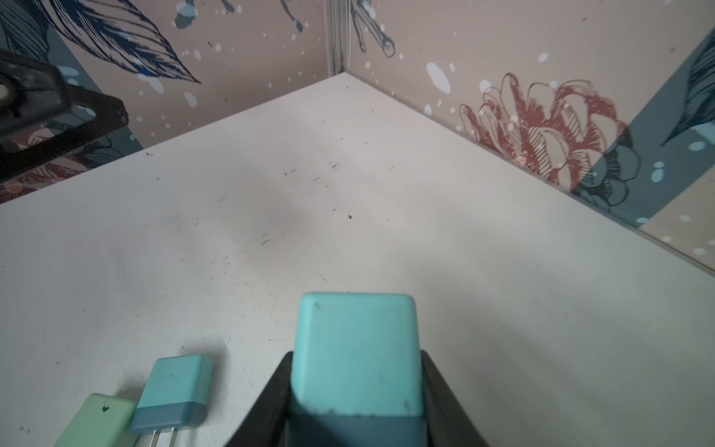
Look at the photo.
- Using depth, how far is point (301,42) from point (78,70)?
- Around 38.0 centimetres
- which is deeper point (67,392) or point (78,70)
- Point (78,70)
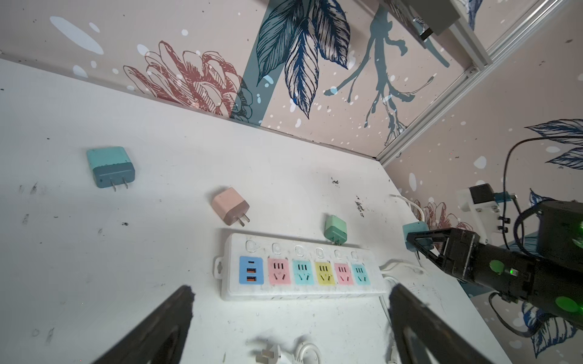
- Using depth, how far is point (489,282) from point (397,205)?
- Around 41.6 centimetres
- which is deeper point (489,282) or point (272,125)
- Point (272,125)
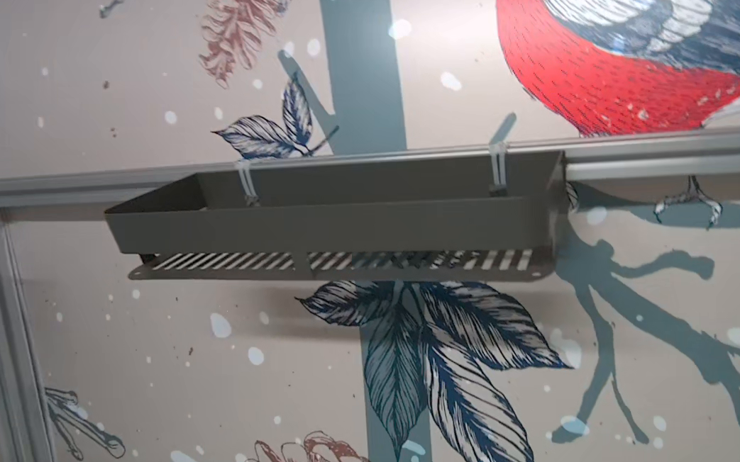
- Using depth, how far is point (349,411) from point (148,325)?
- Around 31.0 centimetres
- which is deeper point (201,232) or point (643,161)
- Point (201,232)
